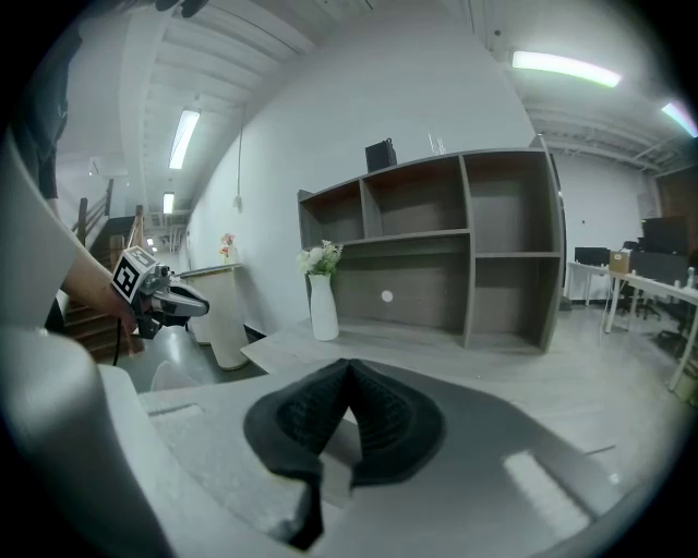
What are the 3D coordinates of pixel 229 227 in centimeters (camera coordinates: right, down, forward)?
(-131.0, -56.2, 152.6)

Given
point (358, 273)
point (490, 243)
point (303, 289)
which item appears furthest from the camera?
point (303, 289)

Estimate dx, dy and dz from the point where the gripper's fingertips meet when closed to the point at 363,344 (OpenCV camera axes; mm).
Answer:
(56, 173, 428)

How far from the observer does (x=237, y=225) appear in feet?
4.612

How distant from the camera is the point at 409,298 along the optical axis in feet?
2.110

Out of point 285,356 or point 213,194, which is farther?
point 213,194

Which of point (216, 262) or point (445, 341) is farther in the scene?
point (216, 262)

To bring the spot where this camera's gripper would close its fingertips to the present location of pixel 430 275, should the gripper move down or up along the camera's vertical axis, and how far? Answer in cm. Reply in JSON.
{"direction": "up", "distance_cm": 6.5}

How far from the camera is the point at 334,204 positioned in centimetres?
74.3

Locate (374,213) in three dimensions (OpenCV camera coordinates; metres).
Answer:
(0.094, -0.245, 0.586)

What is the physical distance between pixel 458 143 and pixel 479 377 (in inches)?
29.76

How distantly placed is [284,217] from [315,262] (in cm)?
65.4

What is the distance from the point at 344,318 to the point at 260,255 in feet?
2.956

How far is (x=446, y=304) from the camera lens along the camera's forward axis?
0.562m

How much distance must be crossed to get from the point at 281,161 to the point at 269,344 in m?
1.125

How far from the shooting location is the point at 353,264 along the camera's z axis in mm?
763

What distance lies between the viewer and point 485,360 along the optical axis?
1.137ft

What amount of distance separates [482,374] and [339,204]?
0.818 metres

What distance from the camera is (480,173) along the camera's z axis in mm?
411

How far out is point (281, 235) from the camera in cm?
103.0

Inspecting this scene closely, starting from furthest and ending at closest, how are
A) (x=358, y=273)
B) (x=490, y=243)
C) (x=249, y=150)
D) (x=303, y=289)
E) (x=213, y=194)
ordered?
(x=213, y=194)
(x=249, y=150)
(x=303, y=289)
(x=358, y=273)
(x=490, y=243)

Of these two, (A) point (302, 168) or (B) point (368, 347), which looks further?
(A) point (302, 168)

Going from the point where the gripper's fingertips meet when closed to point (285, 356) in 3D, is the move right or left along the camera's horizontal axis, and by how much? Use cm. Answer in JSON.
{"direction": "left", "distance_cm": 20.3}

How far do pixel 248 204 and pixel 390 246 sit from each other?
1.322m

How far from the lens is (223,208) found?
1.604m

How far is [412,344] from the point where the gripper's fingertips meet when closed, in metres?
0.477

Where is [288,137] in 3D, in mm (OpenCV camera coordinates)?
(-412, -954, 875)
